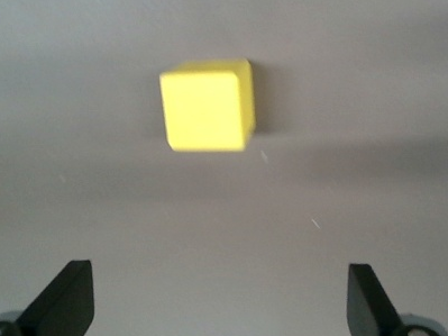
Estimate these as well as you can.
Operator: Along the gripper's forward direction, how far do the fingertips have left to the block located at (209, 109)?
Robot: 10.9 centimetres
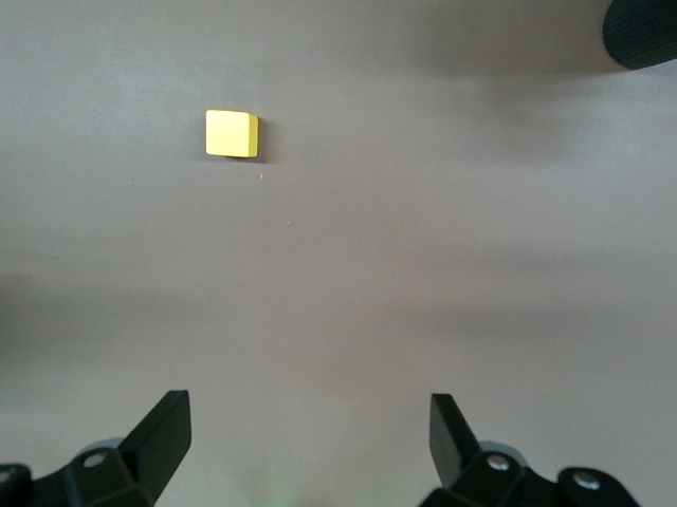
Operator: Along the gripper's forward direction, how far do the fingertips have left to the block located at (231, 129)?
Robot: 31.6 centimetres
